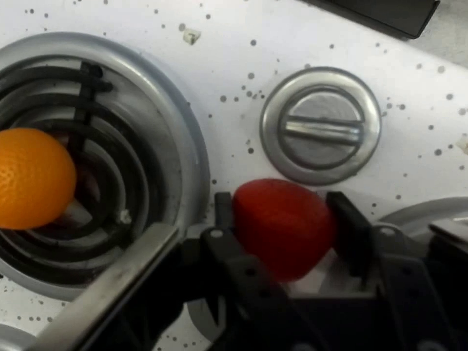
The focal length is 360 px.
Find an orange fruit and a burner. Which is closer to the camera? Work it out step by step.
Orange fruit: at (18, 178), depth ≈ 14.7 cm
Burner: at (169, 131), depth ≈ 17.5 cm
Comparison: 14.7 < 17.5
Closer: orange fruit
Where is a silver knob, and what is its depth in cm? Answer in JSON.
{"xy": [321, 126], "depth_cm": 16.4}
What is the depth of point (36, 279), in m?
0.19
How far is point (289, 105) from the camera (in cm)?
16.5
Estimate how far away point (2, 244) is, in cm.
18.7
